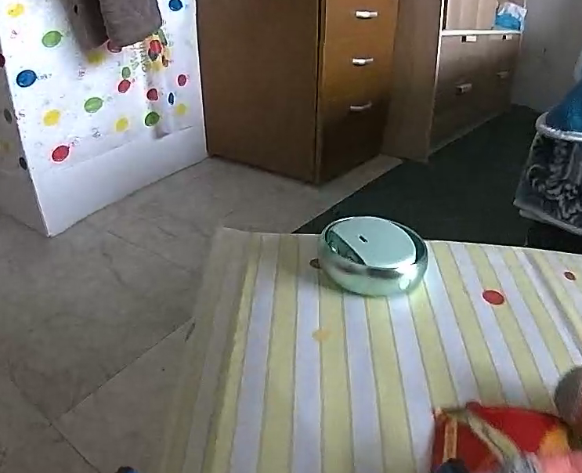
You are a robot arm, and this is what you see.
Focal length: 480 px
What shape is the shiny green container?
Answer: Round
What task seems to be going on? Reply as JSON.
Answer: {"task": "reaching toward items on a striped surface", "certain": false}
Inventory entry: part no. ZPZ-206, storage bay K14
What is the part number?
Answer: ZPZ-206
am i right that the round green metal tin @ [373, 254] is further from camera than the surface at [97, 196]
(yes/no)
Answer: no
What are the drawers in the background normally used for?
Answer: Storing belongings
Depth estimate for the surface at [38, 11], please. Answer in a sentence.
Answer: The depth of the surface at [38, 11] is 96.1 cm.
